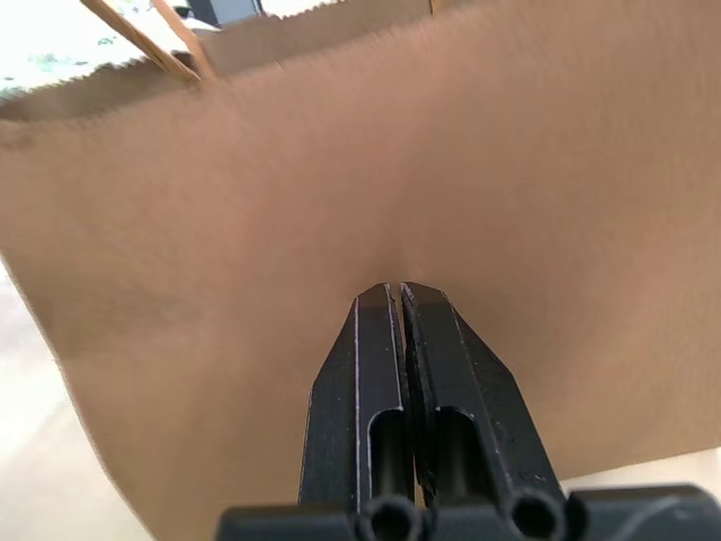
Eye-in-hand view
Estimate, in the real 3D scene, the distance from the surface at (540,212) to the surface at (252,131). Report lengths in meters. 0.061 m.
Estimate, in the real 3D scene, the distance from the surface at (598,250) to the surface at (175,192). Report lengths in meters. 0.090 m.
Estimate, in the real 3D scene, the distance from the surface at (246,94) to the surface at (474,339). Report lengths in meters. 0.063 m.
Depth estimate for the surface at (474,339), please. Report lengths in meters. 0.075 m.
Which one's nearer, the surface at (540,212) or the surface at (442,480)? The surface at (442,480).
